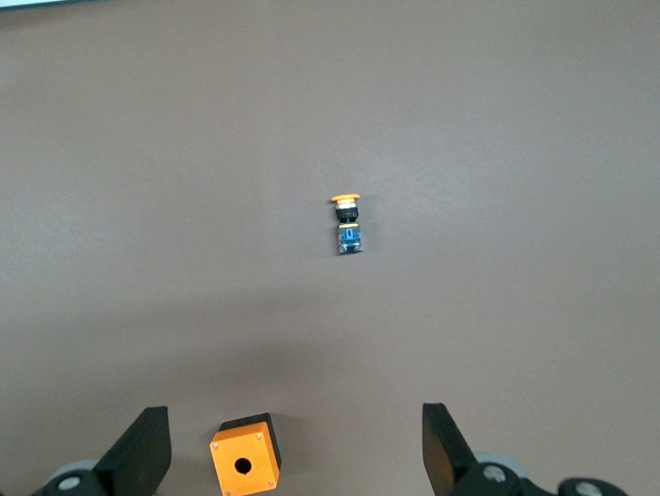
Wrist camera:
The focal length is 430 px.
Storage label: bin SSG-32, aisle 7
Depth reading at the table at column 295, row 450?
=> 0.610 m
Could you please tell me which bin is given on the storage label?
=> Bin SSG-32
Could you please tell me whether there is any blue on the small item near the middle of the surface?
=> Yes, there is.
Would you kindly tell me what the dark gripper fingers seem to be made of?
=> They seem to be made of black plastic.
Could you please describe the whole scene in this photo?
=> A mostly bare, smooth grey-beige surface has a small blue, black and yellow-topped item lying near the middle. Two dark gripper fingers reach in from the bottom corners, and between them is an orange and black block with a dark round hole in its face.
